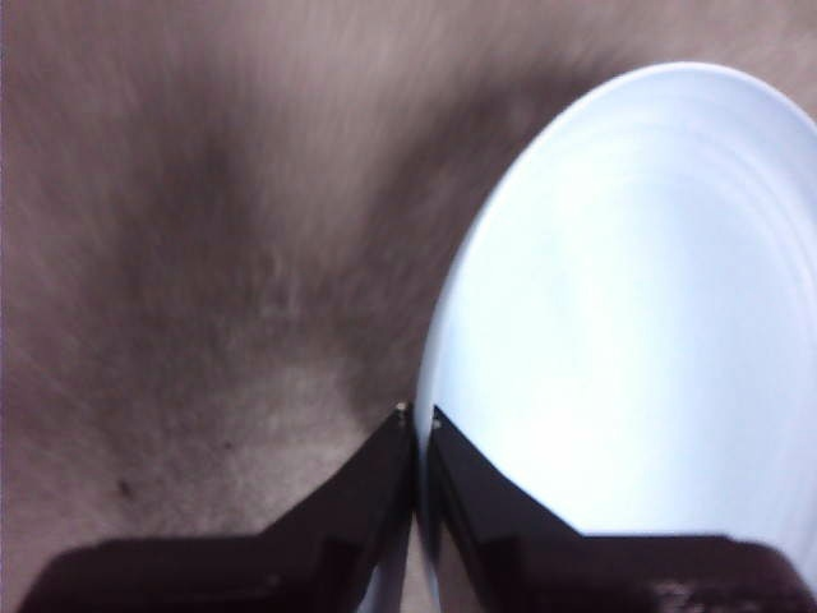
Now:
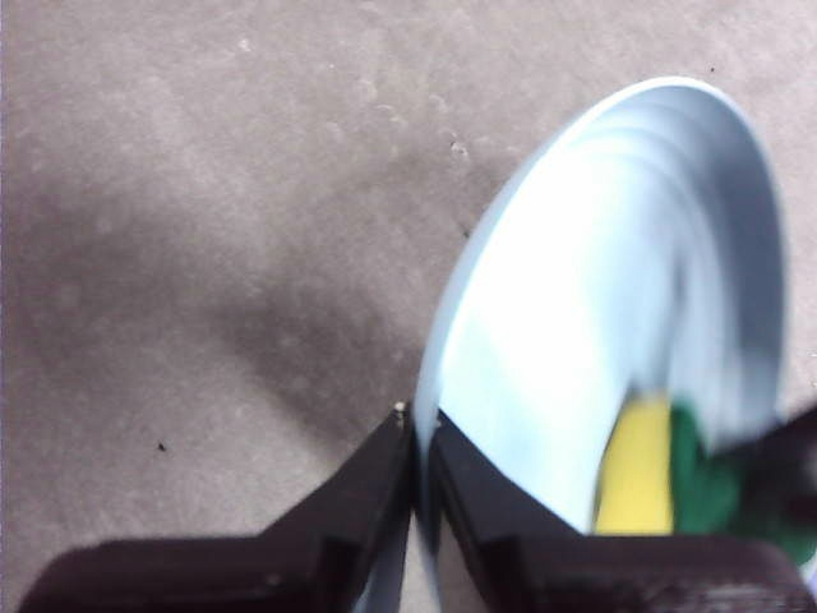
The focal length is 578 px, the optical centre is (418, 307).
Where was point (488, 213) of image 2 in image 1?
moved
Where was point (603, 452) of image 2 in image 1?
out of view
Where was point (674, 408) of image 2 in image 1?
out of view
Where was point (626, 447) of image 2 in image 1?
out of view
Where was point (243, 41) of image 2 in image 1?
out of view
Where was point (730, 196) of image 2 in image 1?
out of view
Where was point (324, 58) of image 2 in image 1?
out of view
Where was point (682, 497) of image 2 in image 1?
out of view
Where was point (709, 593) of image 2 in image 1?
on the gripper
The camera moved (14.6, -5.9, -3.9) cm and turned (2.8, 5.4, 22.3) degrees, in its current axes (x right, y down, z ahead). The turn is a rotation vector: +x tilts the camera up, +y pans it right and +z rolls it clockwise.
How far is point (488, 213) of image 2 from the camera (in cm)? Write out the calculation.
Same point in image 1: it moved, so can't triangulate
Depth by eye ~ 13.7 cm
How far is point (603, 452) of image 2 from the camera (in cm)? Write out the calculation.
Same point in image 1: out of view, so can't triangulate
Depth by eye ~ 18.5 cm
